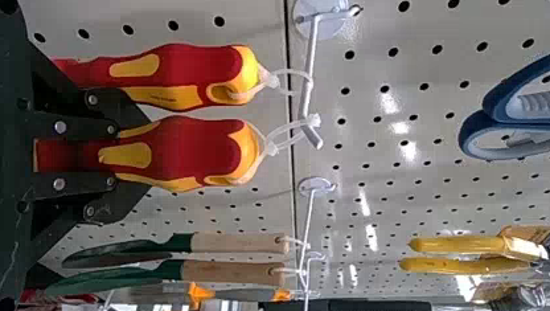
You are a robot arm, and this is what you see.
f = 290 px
The surface at (154, 77) or the surface at (442, 102): which one is nearer the camera? Answer: surface at (154, 77)
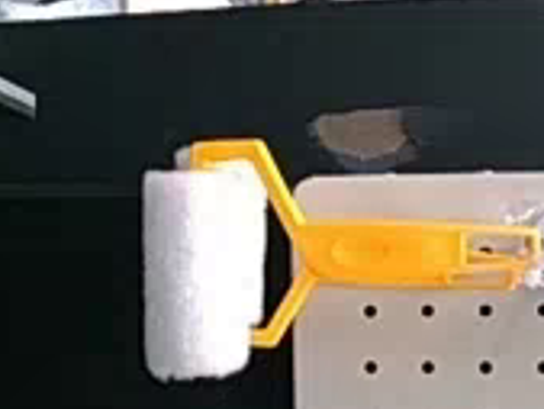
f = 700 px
The surface at (207, 243) or the surface at (542, 101): which one is nearer the camera? Answer: surface at (207, 243)
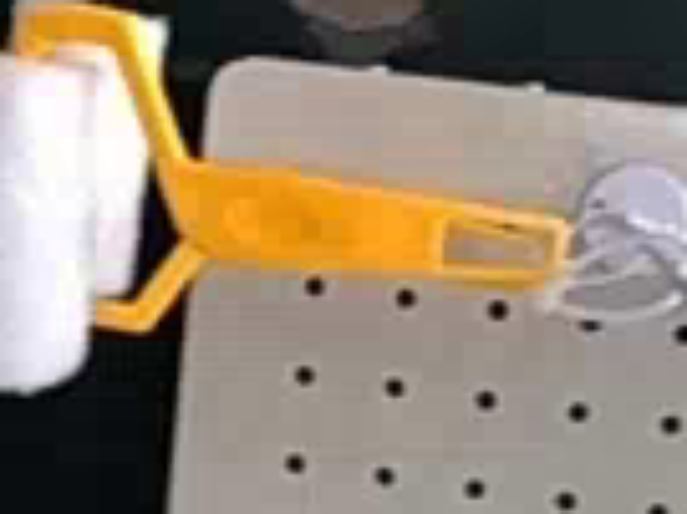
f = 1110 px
The surface at (27, 501) or the surface at (557, 277): which one is nearer the camera? Answer: surface at (557, 277)
